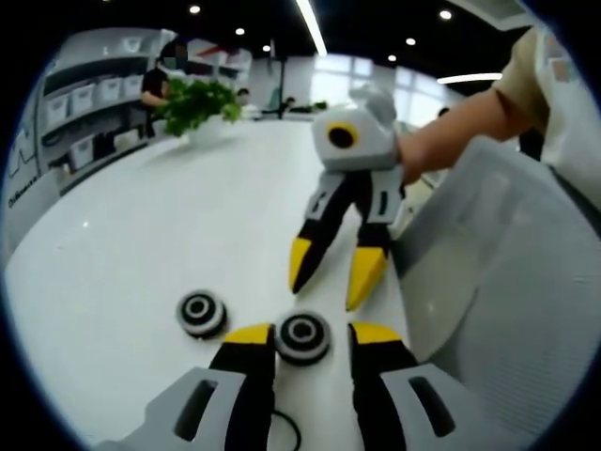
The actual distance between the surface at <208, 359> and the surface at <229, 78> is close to 4407 millimetres.
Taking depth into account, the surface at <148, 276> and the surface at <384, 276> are 265 millimetres apart.
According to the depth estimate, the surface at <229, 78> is 2872 millimetres from the camera.
